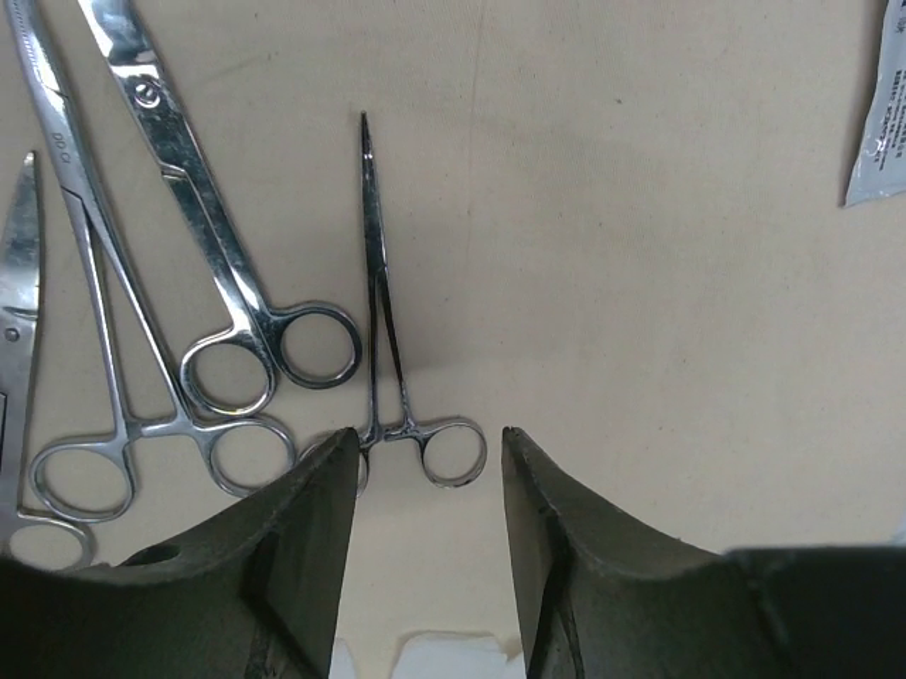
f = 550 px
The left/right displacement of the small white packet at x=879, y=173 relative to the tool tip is 14.4 centimetres right.
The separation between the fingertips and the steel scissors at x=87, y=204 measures 10.4 centimetres.
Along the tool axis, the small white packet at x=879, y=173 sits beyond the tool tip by 7.8 centimetres.
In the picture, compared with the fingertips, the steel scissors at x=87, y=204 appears higher.
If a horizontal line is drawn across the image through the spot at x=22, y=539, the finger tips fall above it.
